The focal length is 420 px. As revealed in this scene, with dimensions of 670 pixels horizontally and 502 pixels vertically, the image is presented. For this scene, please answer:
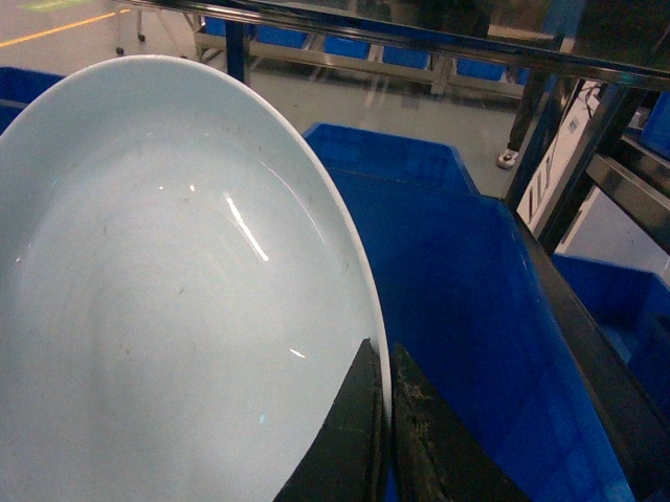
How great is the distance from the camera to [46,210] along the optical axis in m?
0.144

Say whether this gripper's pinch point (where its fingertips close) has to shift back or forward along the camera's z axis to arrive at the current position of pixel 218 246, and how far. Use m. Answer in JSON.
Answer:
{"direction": "forward", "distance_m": 0.024}

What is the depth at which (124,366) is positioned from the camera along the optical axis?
13.5 centimetres

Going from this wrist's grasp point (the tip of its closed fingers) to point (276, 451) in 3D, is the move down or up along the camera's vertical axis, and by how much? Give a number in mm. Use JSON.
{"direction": "down", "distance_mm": 28}

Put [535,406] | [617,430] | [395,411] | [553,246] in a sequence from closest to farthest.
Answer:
1. [395,411]
2. [535,406]
3. [617,430]
4. [553,246]

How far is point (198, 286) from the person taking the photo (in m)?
0.127

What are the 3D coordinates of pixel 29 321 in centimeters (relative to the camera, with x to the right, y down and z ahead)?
(-10.7, 2.1, 14.3)

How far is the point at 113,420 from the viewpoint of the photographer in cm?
13.5

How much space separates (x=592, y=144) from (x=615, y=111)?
7.0 centimetres

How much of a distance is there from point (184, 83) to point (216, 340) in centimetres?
7.3

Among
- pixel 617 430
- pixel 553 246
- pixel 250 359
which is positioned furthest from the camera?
pixel 553 246

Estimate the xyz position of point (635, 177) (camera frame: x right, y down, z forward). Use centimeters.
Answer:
(52.2, -14.8, 73.6)

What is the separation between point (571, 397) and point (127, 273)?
0.281 m

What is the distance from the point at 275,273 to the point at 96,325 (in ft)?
0.225

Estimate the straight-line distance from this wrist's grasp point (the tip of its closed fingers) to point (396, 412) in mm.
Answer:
20

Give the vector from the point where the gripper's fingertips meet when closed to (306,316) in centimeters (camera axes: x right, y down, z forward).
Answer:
(-1.8, -0.8, 1.1)

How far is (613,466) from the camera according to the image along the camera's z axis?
23.6cm

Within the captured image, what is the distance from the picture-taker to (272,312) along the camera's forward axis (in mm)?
117

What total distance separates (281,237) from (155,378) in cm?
6.1

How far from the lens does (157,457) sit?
0.127m

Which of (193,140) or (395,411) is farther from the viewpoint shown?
(193,140)

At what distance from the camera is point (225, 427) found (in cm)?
11.9

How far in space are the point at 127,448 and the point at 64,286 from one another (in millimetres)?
58

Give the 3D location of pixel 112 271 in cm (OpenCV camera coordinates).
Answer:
(-7.5, 0.3, 13.7)

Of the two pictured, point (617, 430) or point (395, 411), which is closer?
point (395, 411)

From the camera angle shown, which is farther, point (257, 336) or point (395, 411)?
point (257, 336)

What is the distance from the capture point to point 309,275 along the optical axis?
0.111 metres
